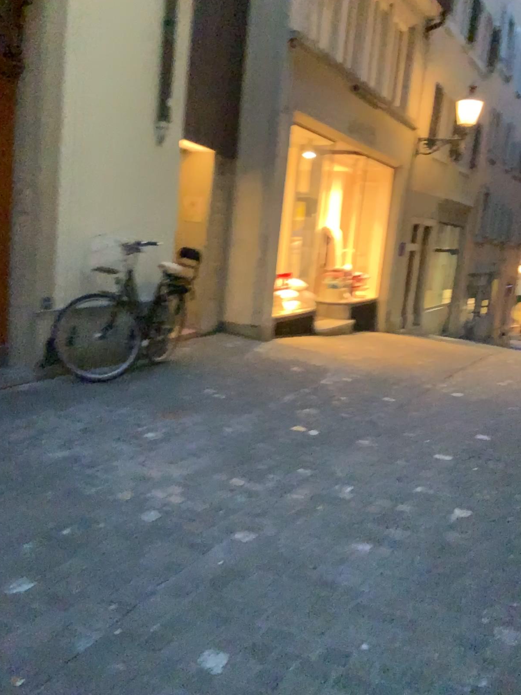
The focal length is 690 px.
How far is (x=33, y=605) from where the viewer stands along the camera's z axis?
230 cm

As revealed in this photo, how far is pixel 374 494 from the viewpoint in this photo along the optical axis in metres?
3.61

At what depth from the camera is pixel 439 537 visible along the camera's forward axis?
10.3ft

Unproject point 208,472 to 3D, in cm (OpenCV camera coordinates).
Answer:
(-28, 67, 372)

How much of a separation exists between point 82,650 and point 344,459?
233cm

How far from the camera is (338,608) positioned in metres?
2.47

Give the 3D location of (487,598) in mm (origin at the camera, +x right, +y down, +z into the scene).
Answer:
(849, 938, 2626)

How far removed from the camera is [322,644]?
224cm

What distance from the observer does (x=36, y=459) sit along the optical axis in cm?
356

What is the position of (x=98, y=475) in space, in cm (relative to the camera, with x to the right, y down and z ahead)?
(-81, 64, 346)

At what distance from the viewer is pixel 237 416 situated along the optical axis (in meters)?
4.86

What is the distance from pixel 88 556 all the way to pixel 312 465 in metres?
1.66

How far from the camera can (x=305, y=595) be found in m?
2.53

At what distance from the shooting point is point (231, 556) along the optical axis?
110 inches
